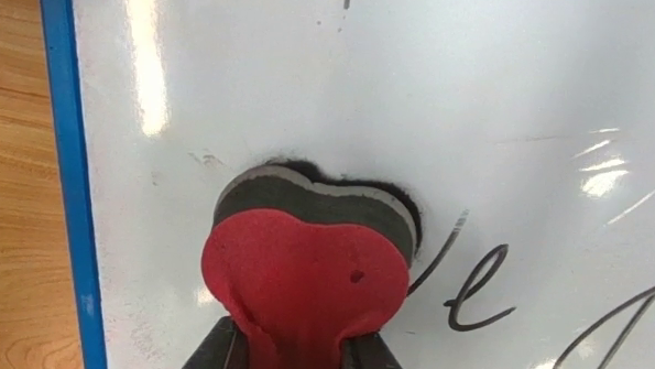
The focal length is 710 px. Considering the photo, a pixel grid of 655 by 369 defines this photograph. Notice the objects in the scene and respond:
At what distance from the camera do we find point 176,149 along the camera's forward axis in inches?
5.67

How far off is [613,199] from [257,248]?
67 millimetres

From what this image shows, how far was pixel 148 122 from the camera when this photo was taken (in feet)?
0.47

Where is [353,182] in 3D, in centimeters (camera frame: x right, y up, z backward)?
(0.5, 0.0, -14.1)

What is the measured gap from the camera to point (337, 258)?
12.1 cm

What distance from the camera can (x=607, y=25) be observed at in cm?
11.8

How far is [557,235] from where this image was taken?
14.0 cm

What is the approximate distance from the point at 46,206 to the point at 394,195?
14.7 cm

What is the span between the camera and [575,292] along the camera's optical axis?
0.15 meters

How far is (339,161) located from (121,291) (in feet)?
0.22

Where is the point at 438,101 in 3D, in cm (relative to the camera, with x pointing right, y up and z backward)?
(2.0, 1.4, -13.0)

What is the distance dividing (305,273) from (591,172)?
5.5 cm

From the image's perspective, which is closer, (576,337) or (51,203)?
(576,337)

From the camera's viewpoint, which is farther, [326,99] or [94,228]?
[94,228]

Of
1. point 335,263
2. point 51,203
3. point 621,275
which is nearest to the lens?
point 335,263

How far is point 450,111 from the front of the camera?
0.427ft

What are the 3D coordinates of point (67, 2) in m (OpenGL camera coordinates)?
(-0.048, 0.033, -0.131)

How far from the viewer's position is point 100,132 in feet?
0.47

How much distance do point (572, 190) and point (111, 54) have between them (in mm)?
90

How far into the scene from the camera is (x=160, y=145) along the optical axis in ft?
0.47

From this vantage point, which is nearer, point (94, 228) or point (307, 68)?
point (307, 68)

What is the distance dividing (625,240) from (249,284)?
2.86 inches

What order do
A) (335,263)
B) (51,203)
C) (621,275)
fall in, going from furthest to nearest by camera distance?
(51,203)
(621,275)
(335,263)
